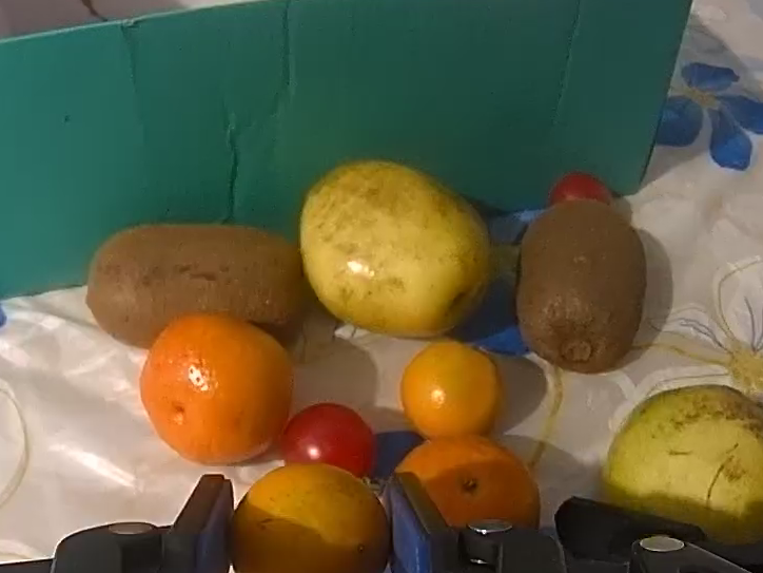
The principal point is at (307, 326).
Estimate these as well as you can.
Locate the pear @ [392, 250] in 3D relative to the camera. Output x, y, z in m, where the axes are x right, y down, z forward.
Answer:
(0.027, -0.016, 0.237)
